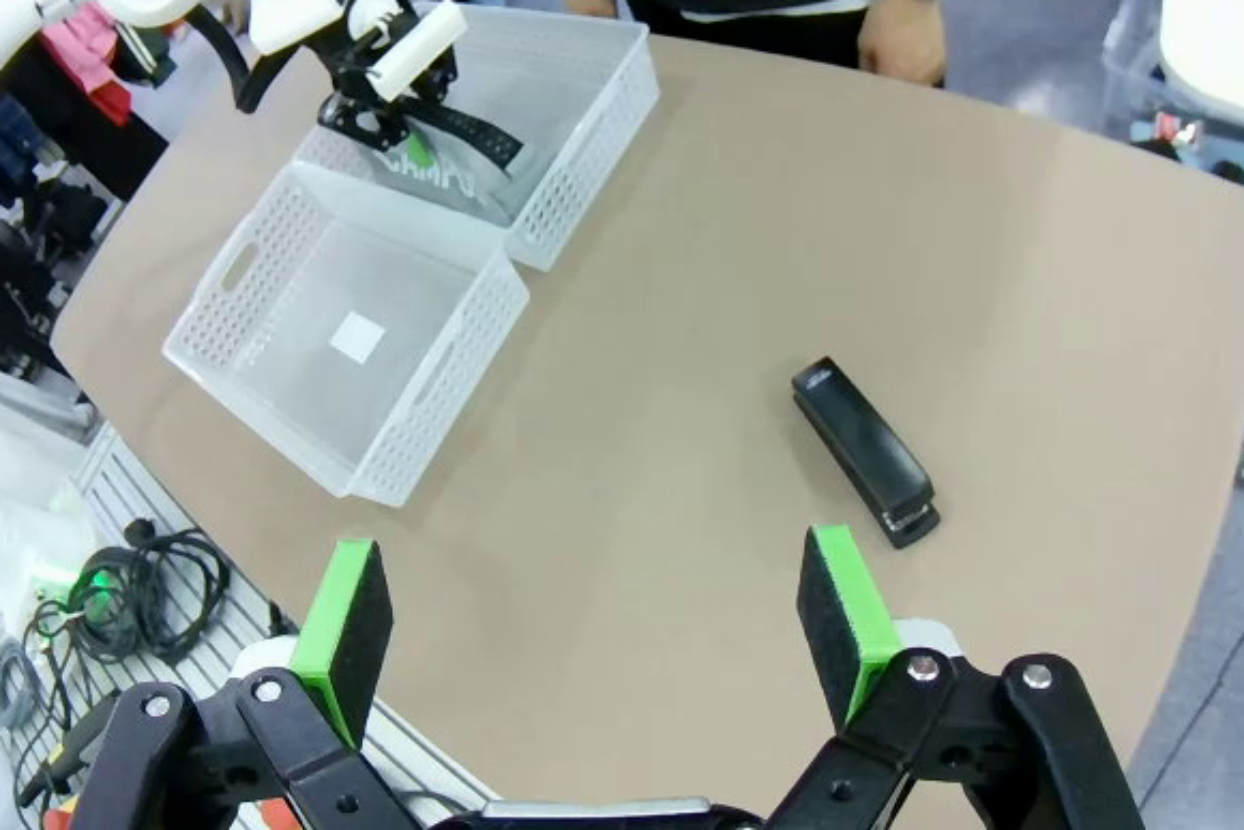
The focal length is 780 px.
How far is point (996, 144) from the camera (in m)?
0.509
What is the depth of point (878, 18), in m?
0.659
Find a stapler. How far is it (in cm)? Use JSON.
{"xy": [865, 447], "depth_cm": 40.6}
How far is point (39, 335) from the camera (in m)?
2.347
